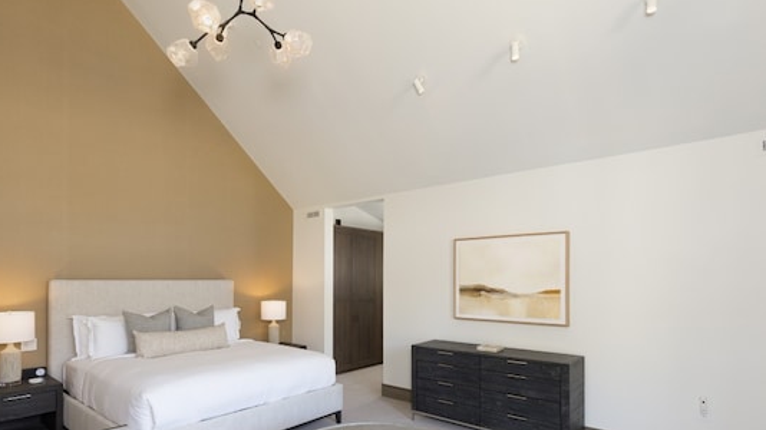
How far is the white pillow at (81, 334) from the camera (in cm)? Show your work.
Edge pixels: (79, 315), (81, 358)
Actual size ≈ 40.1 cm
Apparent size = √((81 - 79)² + (358 - 315)²) = 43 px
Focal length ≈ 420 px
Depth = focal length · actual size / apparent size = 420 · 40.1 / 43 = 391.7 cm
